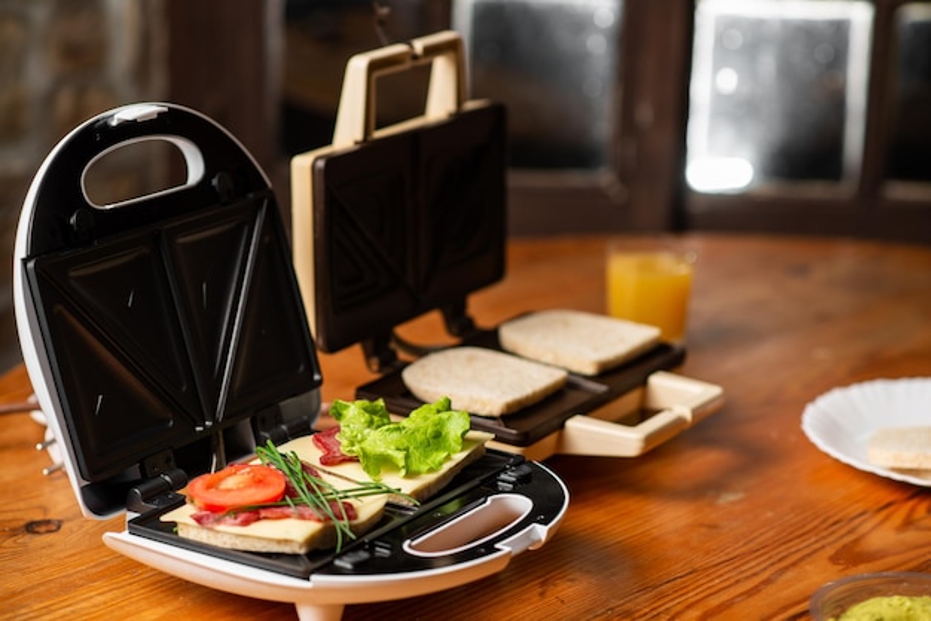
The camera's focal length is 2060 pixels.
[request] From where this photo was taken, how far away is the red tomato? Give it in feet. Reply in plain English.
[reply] Roughly 4 feet from the viewpoint.
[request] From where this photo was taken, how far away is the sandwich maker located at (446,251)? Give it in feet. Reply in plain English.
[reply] Roughly 5 feet from the viewpoint.
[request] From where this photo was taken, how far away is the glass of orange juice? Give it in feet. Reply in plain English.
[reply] Roughly 6 feet from the viewpoint.
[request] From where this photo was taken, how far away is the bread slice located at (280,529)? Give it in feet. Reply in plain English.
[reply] Roughly 4 feet from the viewpoint.
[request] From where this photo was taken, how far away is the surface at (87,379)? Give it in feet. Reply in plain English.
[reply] Roughly 4 feet from the viewpoint.
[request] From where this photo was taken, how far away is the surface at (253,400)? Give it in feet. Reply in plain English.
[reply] Roughly 5 feet from the viewpoint.
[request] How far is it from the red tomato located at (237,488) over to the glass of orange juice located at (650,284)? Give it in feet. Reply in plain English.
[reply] 2 feet
